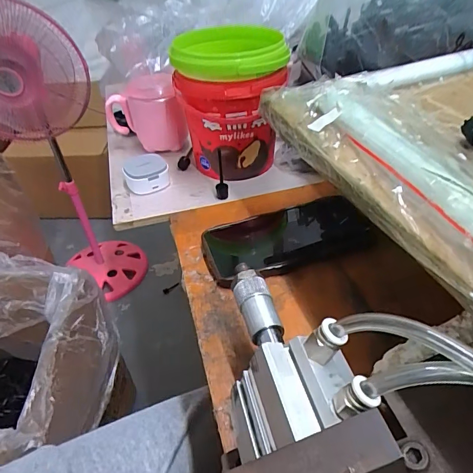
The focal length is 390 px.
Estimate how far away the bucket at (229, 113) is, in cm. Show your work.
Edges: (229, 25), (229, 181)
Actual size ≈ 19.5 cm
Size in pixels = 181 - 25 = 156 px
Depth = focal length × actual size / size in pixels = 390 × 19.5 / 156 = 48.8 cm
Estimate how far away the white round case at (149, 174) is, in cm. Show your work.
Edges: (122, 173), (169, 173)
Actual size ≈ 6.0 cm
Size in pixels = 169 - 122 = 47 px
Depth = focal length × actual size / size in pixels = 390 × 6.0 / 47 = 49.8 cm
